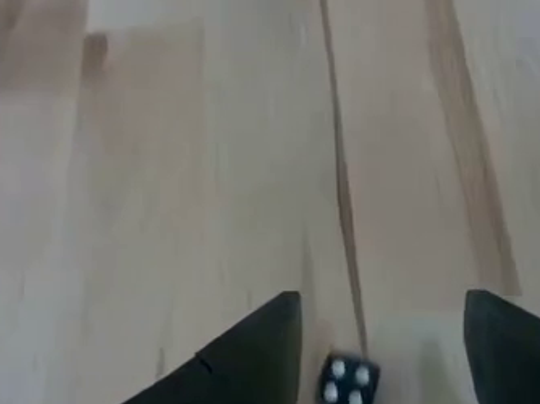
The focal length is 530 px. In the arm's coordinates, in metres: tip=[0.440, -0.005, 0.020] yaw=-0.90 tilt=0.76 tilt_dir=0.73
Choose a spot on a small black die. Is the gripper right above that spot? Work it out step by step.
Small black die: pixel (351, 375)
Where the gripper would land: (384, 338)
Offset right in the picture ≈ -0.009 m
Offset up in the picture ≈ -0.010 m
Picture right, in the arm's axes = (cos(yaw), sin(yaw)) = (cos(-0.90), sin(-0.90)) = (0.622, -0.783)
Picture up, in the arm's axes = (-sin(yaw), cos(yaw)) = (0.783, 0.622)
Move = offset right × picture right + offset up × picture up = -0.009 × (0.622, -0.783) + (-0.010) × (0.783, 0.622) = (-0.013, 0.001) m
Target = tip + move = (0.440, -0.005) + (-0.013, 0.001) = (0.427, -0.004) m
Distance to move = √((-0.013)² + 0.001²) = 0.013 m
Lined up (within 0.02 m)? 0.013 < 0.02, so yes
